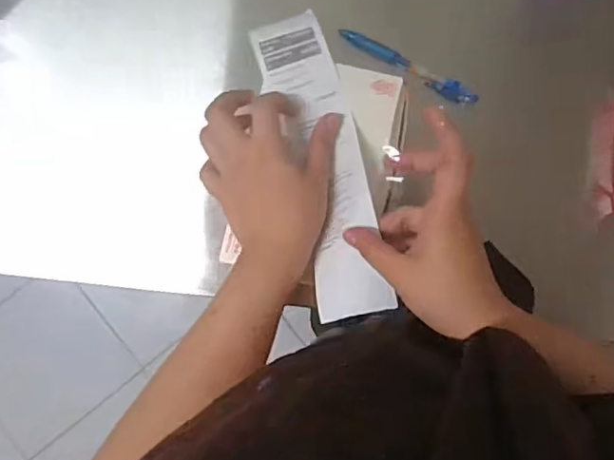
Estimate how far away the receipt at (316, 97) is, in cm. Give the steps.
Opposite edges: (288, 17), (363, 315)
Real size across the line of sight ≈ 23.2 cm
Apparent size = √((363 - 288)² + (315 - 17)²) = 307 px
Focal length ≈ 600 px
Distance from the camera = focal length × real size / apparent size = 600 × 23.2 / 307 = 45.3 cm
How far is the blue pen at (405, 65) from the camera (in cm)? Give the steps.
Opposite edges: (343, 29), (474, 104)
Real size across the line of sight ≈ 13.4 cm
Apparent size = √((474 - 343)² + (104 - 29)²) = 151 px
Distance from the camera = focal length × real size / apparent size = 600 × 13.4 / 151 = 53.2 cm
